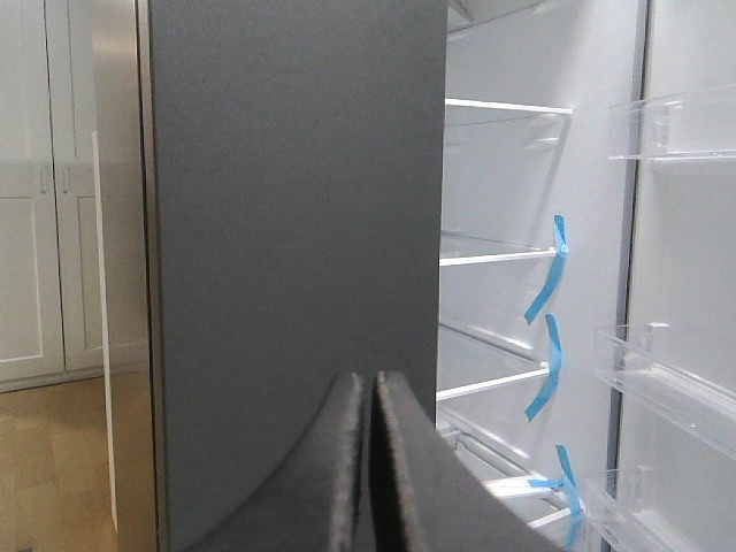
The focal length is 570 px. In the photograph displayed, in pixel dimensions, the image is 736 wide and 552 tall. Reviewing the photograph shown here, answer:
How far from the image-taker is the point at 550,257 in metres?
0.964

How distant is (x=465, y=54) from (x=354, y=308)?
0.737m

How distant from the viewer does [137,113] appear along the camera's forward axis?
2.181 ft

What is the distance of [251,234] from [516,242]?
58.5 cm

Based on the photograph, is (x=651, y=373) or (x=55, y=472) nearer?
(x=651, y=373)

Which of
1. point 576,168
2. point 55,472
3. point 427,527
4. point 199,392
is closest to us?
point 427,527

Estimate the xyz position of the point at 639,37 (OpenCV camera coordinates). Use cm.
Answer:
(39.6, -31.5, 83.7)

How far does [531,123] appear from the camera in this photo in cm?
100.8

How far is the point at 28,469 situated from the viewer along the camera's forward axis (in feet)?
6.261

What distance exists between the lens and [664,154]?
77.3cm

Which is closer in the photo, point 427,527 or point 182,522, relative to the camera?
point 427,527

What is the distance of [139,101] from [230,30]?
13.1 cm

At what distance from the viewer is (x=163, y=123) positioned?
0.620 m

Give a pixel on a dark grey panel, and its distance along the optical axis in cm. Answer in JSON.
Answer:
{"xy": [289, 173], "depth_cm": 67.9}

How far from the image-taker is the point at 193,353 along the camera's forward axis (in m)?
0.655

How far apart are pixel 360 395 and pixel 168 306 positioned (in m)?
0.582

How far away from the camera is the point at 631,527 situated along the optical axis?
821mm

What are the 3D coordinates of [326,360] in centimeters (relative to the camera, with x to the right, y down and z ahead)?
(-5.5, 13.8, 72.8)
